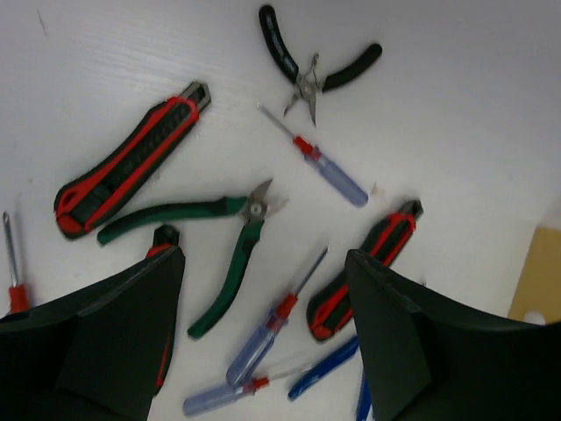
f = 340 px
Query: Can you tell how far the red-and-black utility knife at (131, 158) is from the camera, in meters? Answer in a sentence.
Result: The distance from the camera to the red-and-black utility knife at (131, 158) is 0.257 meters.
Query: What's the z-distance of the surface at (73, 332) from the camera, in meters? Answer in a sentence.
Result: The surface at (73, 332) has a depth from the camera of 0.070 meters.
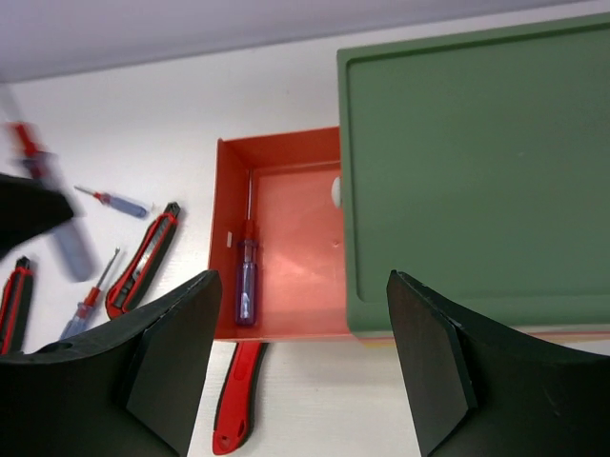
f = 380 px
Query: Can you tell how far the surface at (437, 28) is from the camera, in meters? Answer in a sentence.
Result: The distance from the camera to the surface at (437, 28) is 0.514 meters.
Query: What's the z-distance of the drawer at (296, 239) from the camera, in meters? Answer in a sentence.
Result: The drawer at (296, 239) has a depth from the camera of 0.366 meters.
